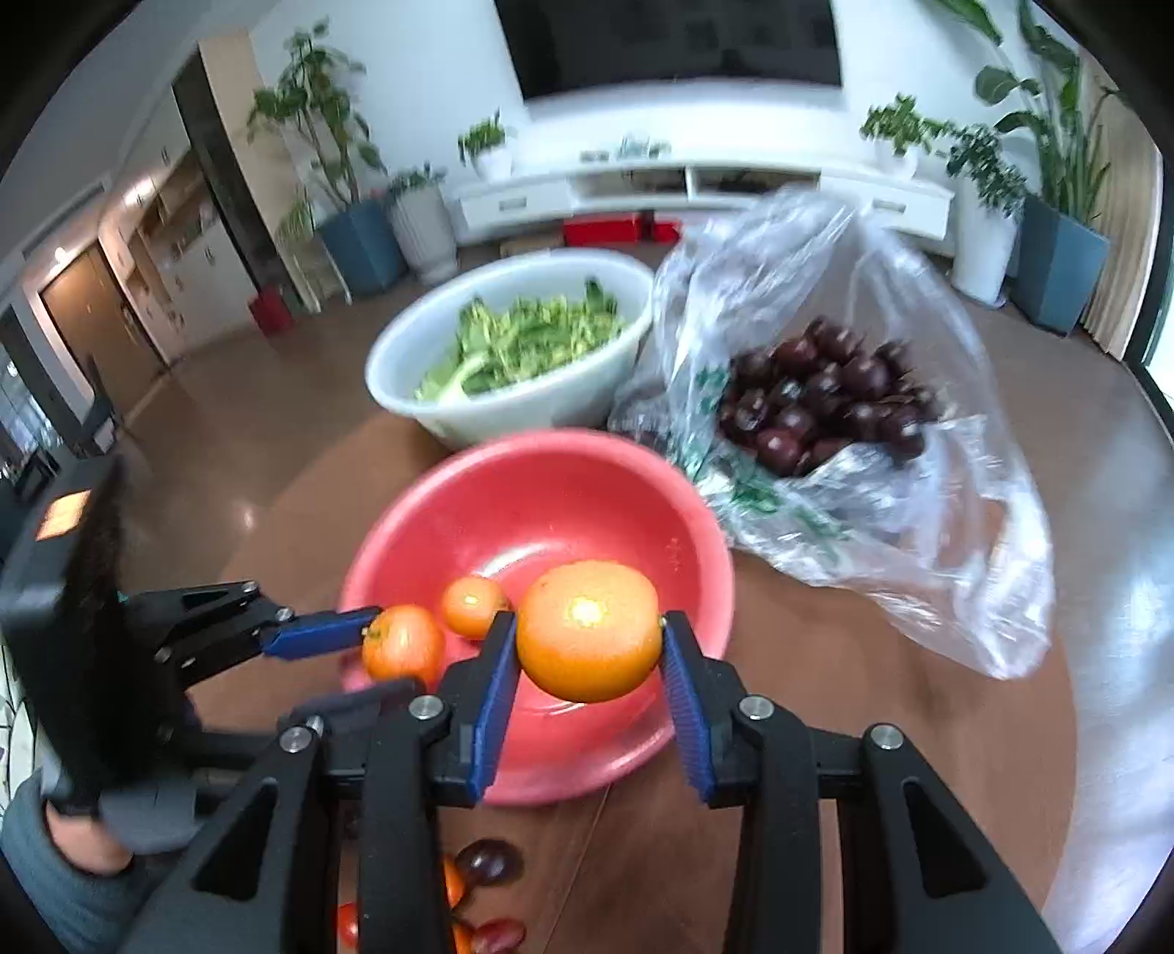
If this photo were converted to a disparity image with closer points shown lighter, which would be darker, the small dark red oval fruit seen at (486, 862) or the smooth round orange seen at (588, 621)? The small dark red oval fruit.
Taking the top-left corner as the origin, which would have the minimum y pixel coordinate, the smooth round orange seen at (588, 621) or the small dark red oval fruit seen at (486, 862)? The smooth round orange.
